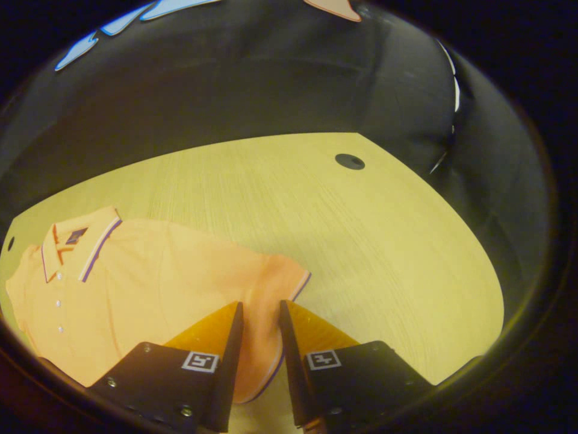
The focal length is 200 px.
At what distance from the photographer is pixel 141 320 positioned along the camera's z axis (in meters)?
0.10

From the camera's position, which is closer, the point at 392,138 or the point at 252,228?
the point at 252,228

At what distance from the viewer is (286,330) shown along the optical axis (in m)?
0.10

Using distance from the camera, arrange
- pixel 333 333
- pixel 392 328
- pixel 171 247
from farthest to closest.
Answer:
pixel 171 247 → pixel 392 328 → pixel 333 333

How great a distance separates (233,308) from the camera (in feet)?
0.41

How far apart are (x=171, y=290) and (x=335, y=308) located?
0.14m

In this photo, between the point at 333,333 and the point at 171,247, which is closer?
the point at 333,333

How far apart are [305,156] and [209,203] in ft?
0.57

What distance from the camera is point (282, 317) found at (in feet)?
0.38

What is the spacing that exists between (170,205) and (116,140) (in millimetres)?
213

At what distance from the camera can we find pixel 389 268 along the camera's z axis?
6.72 inches

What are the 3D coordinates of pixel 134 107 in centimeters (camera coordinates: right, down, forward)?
(-23.8, -21.0, 18.5)

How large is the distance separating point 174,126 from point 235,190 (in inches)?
7.60

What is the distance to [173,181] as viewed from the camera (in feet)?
0.75

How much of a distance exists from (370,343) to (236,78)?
0.38 m

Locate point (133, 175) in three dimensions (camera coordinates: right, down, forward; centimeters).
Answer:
(-25.2, -8.3, 23.4)

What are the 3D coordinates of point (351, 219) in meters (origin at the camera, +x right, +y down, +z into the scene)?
(0.071, 0.002, 0.210)

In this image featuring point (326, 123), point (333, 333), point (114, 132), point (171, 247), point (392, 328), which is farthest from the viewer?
point (326, 123)

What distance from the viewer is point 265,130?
1.113ft

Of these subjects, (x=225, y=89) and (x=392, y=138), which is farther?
(x=392, y=138)

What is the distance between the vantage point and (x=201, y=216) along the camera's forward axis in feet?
0.63

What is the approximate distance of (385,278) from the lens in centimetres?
16.2

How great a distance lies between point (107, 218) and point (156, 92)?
0.23 m
